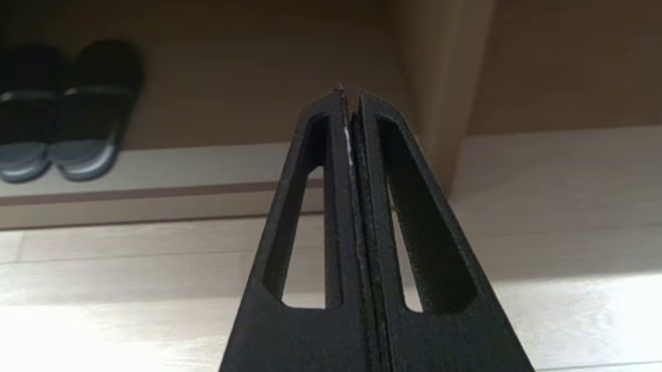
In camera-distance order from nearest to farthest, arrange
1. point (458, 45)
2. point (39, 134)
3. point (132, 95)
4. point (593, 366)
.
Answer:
point (458, 45), point (593, 366), point (39, 134), point (132, 95)

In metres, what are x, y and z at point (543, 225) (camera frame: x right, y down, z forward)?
(0.295, 0.052, 0.938)

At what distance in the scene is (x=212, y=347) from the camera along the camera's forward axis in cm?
80.6

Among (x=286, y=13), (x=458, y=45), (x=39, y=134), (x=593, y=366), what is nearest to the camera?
(x=458, y=45)

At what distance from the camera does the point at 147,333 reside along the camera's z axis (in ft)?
2.677

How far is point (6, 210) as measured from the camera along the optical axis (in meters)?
0.867

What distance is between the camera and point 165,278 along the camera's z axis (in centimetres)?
86.5

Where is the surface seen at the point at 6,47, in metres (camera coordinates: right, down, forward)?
(-0.534, -0.228, 1.033)

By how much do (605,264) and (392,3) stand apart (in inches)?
20.11

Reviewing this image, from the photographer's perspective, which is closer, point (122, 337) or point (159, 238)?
point (122, 337)

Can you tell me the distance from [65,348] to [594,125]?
84.6cm

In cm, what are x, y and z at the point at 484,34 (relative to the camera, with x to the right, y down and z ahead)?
(17.0, -17.0, 73.0)

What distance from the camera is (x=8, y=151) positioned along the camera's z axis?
0.863 meters

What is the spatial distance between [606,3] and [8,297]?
3.807 ft

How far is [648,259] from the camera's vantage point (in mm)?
906

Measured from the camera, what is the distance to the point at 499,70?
1.147 meters

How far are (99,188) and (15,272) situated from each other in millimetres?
160

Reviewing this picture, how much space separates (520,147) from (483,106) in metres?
0.098

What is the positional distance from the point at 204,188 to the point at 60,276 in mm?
224

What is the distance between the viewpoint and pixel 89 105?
0.918 meters

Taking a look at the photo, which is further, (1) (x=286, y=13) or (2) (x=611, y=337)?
(1) (x=286, y=13)

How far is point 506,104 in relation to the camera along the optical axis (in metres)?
1.093
